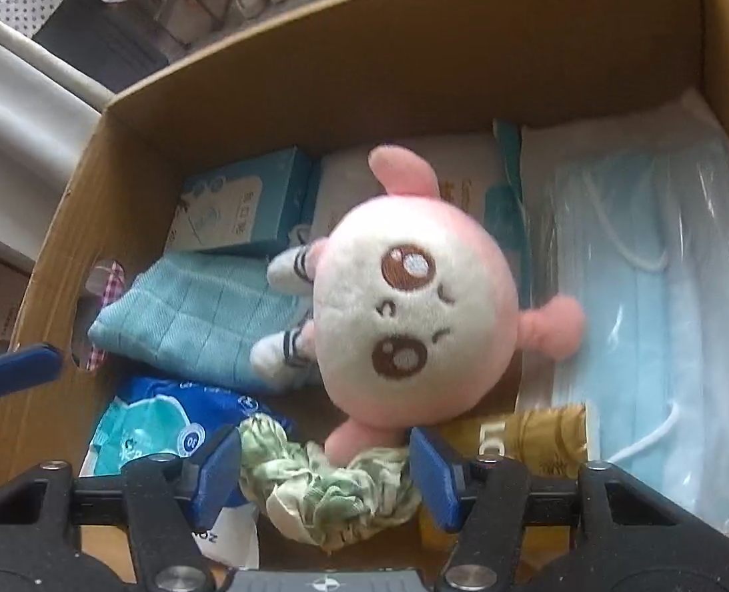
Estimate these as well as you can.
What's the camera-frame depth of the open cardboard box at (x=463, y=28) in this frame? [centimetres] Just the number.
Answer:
21.1
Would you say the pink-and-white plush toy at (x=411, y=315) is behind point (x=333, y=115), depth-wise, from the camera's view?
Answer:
Nope.
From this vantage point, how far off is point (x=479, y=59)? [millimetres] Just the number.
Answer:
225
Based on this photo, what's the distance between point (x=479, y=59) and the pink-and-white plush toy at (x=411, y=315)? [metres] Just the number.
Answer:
0.142
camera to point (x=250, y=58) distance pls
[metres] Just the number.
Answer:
0.250
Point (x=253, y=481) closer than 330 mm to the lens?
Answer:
Yep.
